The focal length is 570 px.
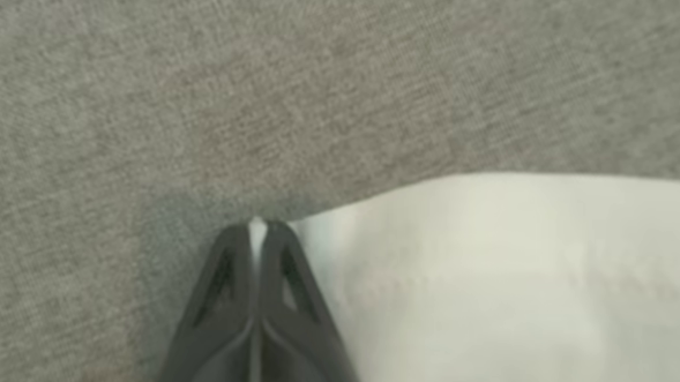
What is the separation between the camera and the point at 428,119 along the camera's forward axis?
90 millimetres

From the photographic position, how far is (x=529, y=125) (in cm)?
9.2

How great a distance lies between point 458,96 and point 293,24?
28 mm

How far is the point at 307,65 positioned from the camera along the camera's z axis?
89mm

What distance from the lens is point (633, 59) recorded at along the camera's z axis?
0.096m

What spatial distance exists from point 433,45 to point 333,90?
0.017 m

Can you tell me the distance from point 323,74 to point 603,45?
0.043 metres

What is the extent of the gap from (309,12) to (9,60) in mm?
49

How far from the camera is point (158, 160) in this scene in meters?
0.083

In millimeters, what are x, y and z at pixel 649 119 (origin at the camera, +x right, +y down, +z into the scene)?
(46, -11, 95)

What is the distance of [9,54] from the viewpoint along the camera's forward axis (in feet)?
0.271

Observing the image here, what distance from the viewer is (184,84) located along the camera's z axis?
0.086 meters

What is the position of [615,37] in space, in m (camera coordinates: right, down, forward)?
(0.042, -0.024, 0.096)

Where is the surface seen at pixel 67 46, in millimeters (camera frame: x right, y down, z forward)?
(-43, -23, 84)

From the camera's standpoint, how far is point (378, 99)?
90 mm

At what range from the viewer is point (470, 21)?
0.094 m
